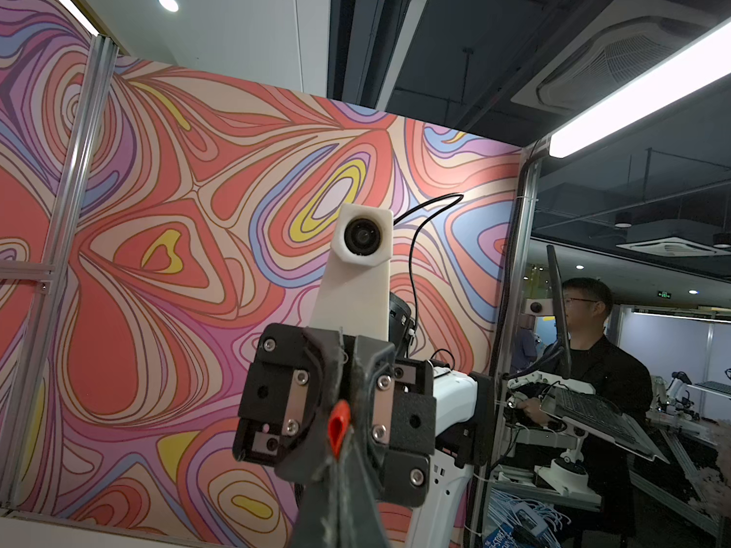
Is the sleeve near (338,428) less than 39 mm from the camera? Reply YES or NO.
NO
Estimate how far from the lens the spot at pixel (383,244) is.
192 mm
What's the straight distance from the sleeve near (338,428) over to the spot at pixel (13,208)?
812 mm
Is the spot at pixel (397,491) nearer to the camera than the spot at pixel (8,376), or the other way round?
the spot at pixel (397,491)
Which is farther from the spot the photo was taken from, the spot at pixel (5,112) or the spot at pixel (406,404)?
the spot at pixel (5,112)
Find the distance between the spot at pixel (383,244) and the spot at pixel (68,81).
846 mm
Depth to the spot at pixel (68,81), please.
619 mm
